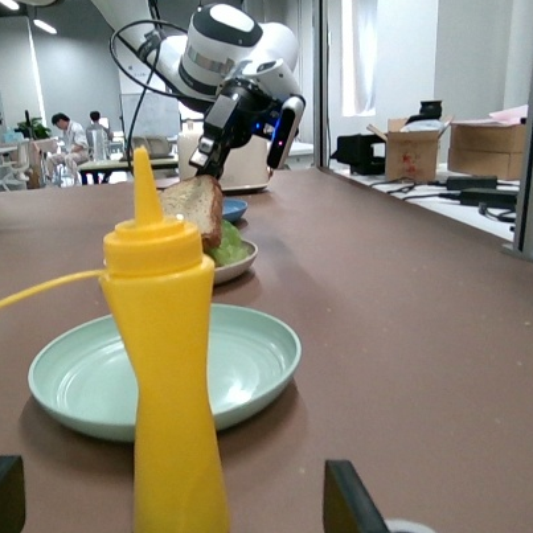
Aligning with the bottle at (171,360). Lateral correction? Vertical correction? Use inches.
0.2 left, 1.1 up
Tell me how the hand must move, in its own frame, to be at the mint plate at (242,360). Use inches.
1.4 right, 1.1 down, 9.2 forward
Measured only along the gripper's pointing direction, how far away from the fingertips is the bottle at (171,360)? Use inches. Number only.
1.1
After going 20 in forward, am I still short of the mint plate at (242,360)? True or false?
false
